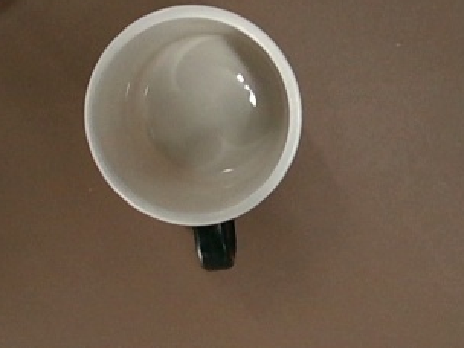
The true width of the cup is 0.096 m.
